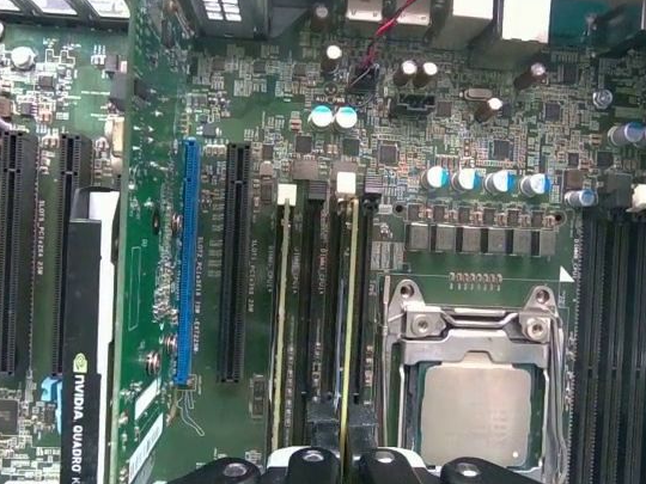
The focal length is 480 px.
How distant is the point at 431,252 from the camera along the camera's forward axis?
0.190m

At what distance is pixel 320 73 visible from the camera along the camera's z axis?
0.610 feet

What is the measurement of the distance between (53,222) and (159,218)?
67 mm

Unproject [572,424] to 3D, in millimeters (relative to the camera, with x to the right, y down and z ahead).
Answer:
(102, 75, 195)

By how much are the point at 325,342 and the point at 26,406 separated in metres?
0.118

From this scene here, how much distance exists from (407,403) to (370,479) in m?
0.084

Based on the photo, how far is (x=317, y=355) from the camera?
18.4 cm

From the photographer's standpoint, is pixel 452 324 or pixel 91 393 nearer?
pixel 91 393

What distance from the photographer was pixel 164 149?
0.139 metres

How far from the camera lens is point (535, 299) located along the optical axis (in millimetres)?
194

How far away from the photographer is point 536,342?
0.624 feet

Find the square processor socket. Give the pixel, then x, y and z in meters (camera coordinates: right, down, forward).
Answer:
(477,404), at (0.060, 0.063, 0.186)

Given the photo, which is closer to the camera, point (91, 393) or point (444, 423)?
point (91, 393)

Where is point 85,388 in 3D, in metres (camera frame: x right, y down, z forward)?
(-0.057, 0.036, 0.112)

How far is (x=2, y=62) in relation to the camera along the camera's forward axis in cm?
17.4

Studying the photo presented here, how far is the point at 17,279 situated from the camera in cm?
17.0

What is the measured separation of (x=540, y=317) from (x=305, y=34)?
146 millimetres

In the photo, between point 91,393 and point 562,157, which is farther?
point 562,157
